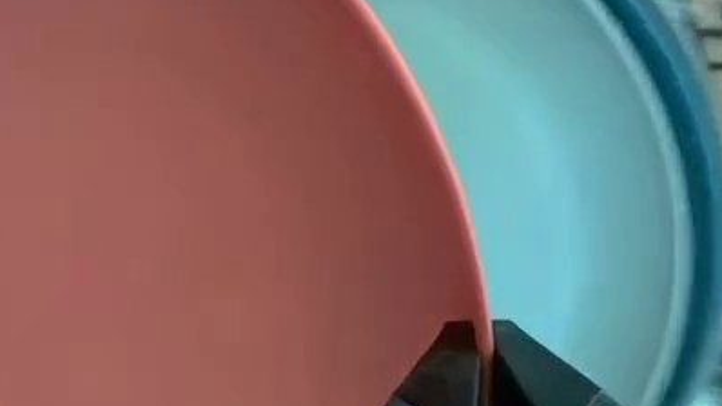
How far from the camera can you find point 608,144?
8.19 inches

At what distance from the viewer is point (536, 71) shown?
220 mm

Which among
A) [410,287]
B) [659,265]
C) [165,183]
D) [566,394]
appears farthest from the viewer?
[659,265]

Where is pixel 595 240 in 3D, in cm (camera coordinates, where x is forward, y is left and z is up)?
(21.2, -8.9, -1.4)

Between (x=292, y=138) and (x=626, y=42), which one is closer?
(x=292, y=138)

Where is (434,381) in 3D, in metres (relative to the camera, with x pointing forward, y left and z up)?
(0.074, -0.010, -0.023)

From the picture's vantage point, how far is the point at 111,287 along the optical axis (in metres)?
0.14

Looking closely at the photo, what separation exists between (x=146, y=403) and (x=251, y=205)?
0.191 ft

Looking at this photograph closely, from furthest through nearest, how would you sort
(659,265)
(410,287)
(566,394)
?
(659,265) → (410,287) → (566,394)

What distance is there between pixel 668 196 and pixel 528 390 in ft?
0.51

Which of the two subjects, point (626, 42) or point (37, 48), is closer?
point (37, 48)

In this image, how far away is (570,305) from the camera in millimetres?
217

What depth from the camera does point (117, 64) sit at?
0.13 m

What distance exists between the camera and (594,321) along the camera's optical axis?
0.21m

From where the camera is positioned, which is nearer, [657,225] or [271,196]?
[271,196]

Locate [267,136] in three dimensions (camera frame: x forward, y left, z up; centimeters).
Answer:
(12.1, 1.8, 1.3)

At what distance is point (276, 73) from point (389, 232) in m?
0.04

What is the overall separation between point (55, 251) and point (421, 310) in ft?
0.30

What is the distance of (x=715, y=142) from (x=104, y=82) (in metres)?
0.18

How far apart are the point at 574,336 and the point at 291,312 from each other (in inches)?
5.24

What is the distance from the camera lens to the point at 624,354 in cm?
20.3

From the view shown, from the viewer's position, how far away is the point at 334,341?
12.4cm

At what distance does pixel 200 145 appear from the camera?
5.06 inches
